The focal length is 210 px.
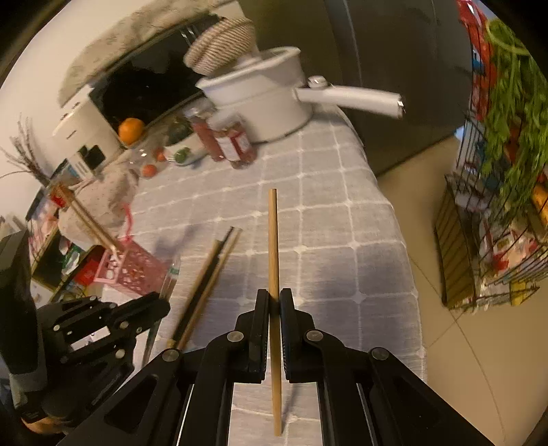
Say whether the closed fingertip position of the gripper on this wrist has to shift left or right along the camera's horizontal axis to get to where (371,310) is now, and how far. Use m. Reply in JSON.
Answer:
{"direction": "right", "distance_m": 0.104}

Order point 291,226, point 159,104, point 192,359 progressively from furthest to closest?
point 159,104
point 291,226
point 192,359

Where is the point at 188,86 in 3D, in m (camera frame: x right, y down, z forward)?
(-0.260, -0.462, 0.466)

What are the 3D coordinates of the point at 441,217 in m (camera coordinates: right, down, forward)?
(0.446, -0.064, 0.437)

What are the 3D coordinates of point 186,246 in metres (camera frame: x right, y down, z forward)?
(-0.155, 0.009, 0.346)

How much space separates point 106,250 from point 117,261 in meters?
0.029

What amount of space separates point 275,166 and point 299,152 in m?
0.055

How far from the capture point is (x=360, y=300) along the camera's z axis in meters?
0.217

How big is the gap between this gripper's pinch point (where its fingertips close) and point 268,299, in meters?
0.016

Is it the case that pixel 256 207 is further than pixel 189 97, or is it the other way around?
pixel 189 97

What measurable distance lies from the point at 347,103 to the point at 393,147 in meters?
0.415

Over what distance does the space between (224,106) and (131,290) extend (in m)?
0.367

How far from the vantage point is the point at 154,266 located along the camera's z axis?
0.294 m

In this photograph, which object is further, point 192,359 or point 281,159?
point 281,159

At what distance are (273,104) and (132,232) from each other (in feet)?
1.395

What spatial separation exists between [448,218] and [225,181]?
525 mm

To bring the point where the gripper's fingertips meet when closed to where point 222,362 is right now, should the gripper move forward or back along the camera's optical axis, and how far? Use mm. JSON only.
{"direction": "back", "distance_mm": 65}

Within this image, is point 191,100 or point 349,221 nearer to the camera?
point 349,221

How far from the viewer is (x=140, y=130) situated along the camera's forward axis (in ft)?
1.390

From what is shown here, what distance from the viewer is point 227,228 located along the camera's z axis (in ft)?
1.104

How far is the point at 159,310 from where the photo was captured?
0.498 feet

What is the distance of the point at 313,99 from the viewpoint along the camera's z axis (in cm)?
32.7

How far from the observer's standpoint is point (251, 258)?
0.294 m

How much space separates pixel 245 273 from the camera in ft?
0.930

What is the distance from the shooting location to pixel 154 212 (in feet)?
1.410

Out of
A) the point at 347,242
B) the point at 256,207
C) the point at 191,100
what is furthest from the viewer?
the point at 191,100

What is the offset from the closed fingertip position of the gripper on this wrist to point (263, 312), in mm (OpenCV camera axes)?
(-7, -2, -33)
